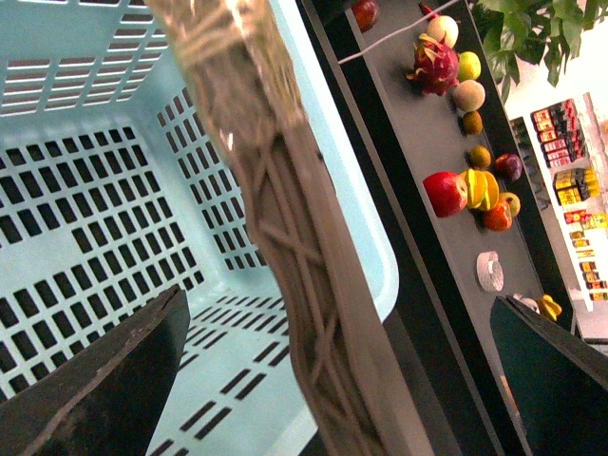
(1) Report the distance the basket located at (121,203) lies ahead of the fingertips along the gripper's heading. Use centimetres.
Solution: 23.3
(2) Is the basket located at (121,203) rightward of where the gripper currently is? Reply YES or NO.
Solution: NO.
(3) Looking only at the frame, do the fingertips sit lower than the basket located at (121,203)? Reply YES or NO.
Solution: YES.
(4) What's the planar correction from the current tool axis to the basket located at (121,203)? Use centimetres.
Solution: left: 17.6; down: 8.2
